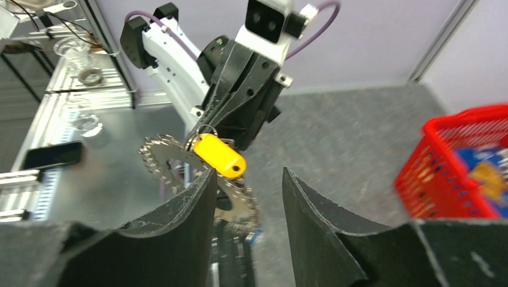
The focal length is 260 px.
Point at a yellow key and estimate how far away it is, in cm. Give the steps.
Position in the image: (224, 159)
Opposite edges: (196, 138), (242, 173)
Apparent size = √((242 − 196)² + (173 − 138)²) = 58 px
True size ≈ 4.7 cm
Distance from the camera = focal length × true size ÷ apparent size = 260 × 4.7 ÷ 58 = 21.1 cm
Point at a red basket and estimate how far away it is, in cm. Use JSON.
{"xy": [436, 188], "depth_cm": 53.6}
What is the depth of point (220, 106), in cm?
23.4
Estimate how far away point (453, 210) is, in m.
0.503
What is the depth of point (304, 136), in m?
0.786
